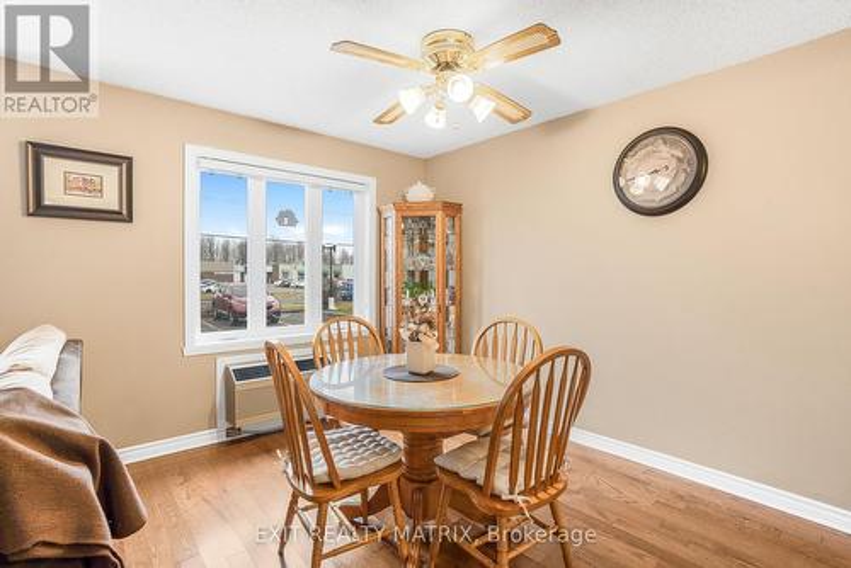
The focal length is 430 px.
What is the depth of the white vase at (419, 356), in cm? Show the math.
Endpoints: (421, 341), (421, 374)
True size ≈ 16.9 cm
Size in pixels = 374 − 341 = 33 px
Distance from the camera = focal length × true size ÷ size in pixels = 430 × 16.9 ÷ 33 = 220.2 cm
